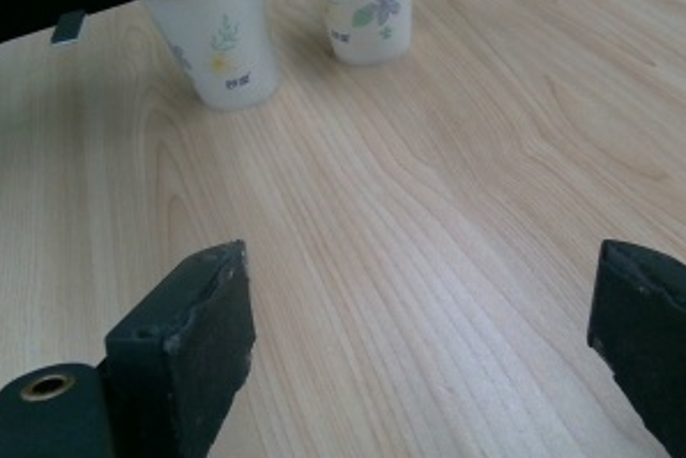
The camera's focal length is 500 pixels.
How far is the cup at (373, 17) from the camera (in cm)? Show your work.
Actual size ≈ 5.4 cm
Edges: (323, 17), (410, 17)
Size in pixels = 410 − 323 = 87 px
Distance from the camera = focal length × actual size ÷ size in pixels = 500 × 5.4 ÷ 87 = 31.0 cm
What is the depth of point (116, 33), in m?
0.392
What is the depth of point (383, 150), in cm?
27.4
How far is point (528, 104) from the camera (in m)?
0.284
